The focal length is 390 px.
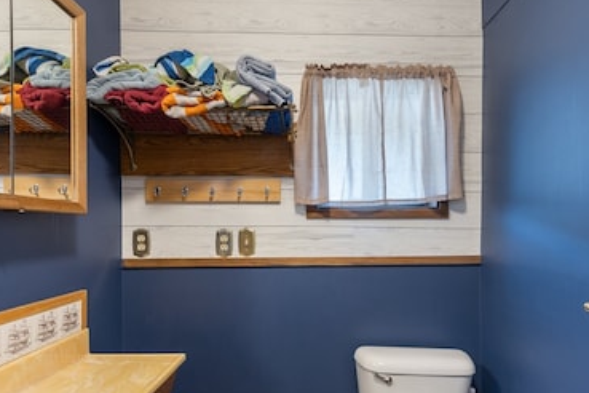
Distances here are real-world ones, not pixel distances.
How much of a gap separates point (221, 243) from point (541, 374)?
4.58 feet

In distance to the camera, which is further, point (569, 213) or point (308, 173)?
point (308, 173)

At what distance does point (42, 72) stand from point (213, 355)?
50.8 inches

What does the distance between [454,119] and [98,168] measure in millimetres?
1563

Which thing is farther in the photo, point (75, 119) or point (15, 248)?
point (75, 119)

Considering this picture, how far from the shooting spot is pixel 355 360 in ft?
5.57

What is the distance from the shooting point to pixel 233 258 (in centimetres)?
184

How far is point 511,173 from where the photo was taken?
1541 millimetres

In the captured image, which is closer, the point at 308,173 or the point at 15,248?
the point at 15,248

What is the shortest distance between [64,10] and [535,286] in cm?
190

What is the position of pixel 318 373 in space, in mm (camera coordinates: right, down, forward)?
(122, 840, 1783)

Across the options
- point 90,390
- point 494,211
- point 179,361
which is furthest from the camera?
point 494,211

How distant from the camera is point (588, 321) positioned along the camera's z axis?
3.44ft

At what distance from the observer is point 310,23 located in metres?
1.91

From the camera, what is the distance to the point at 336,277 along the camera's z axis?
71.5 inches

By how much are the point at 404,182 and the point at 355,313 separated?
25.8 inches

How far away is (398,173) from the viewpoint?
181 cm

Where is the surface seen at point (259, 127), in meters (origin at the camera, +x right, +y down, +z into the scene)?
(-0.14, -0.29, 1.72)

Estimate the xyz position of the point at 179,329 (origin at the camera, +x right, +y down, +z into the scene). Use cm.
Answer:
(-53, 63, 183)

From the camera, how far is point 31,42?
1289 mm

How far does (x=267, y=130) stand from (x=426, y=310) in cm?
111

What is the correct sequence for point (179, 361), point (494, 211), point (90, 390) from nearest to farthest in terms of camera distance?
point (90, 390) → point (179, 361) → point (494, 211)

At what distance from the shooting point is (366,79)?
1.84 metres
